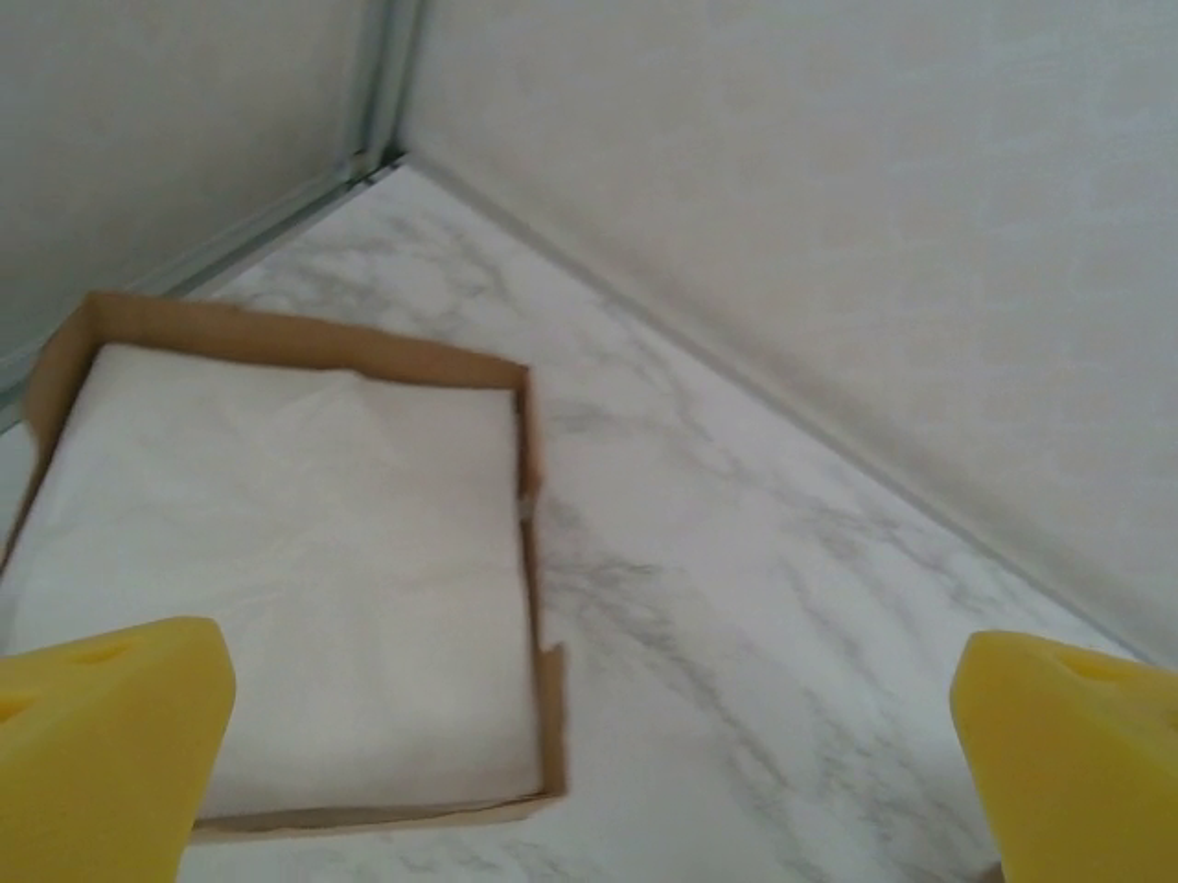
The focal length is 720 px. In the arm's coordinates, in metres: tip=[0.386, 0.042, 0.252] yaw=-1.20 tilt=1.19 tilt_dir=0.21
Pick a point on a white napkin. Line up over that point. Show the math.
White napkin: pixel (324, 514)
Going straight down, the gripper lands at: (349, 861)
Offset right in the picture ≈ -0.041 m
Offset up in the picture ≈ 0.126 m
Picture right, in the arm's axes = (cos(yaw), sin(yaw)) = (cos(-1.20), sin(-1.20)) = (0.362, -0.932)
Picture up, in the arm's axes = (-sin(yaw), cos(yaw)) = (0.932, 0.362)
Move = offset right · picture right + offset up · picture up = -0.041 · (0.362, -0.932) + 0.126 · (0.932, 0.362) = (0.103, 0.084) m
New position = tip + move = (0.386, 0.042) + (0.103, 0.084) = (0.489, 0.126) m
Distance to move = √(0.103² + 0.084²) = 0.133 m
Lined up before the move (within 0.02 m)? 0.133 ≥ 0.02, so no
